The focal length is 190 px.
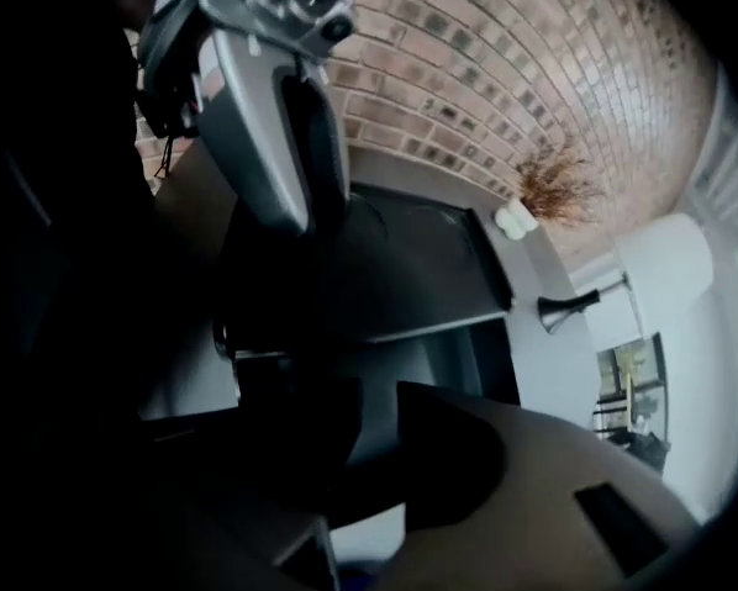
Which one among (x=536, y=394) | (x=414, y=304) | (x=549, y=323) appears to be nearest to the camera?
(x=414, y=304)

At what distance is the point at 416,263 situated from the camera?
0.15 metres

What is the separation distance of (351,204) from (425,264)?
0.266 ft

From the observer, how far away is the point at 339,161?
0.11m

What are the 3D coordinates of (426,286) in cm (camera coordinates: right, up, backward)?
(4.5, 0.7, -14.1)

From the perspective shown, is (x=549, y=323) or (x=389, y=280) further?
(x=549, y=323)

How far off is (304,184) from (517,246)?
0.55 meters

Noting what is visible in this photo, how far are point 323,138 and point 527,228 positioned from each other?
0.49 metres

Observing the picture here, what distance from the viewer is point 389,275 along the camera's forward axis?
133 mm

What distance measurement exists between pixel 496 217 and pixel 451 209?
315 mm

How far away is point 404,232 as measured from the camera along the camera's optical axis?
0.512 feet

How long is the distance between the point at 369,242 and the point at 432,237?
68 mm

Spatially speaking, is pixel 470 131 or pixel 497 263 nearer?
pixel 497 263

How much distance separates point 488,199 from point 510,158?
238 mm

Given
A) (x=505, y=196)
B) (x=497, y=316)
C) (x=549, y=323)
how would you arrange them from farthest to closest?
(x=505, y=196) → (x=549, y=323) → (x=497, y=316)

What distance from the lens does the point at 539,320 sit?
32.2cm

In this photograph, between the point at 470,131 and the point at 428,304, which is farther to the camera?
the point at 470,131

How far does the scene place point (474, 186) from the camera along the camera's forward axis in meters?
0.46

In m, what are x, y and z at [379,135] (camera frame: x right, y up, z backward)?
(0.024, 0.432, -0.406)

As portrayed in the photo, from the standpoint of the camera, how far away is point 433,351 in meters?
0.21

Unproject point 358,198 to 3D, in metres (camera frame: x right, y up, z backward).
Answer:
(-0.010, 0.086, -0.154)

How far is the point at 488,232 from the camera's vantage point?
1.217 ft

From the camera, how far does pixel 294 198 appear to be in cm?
7.2
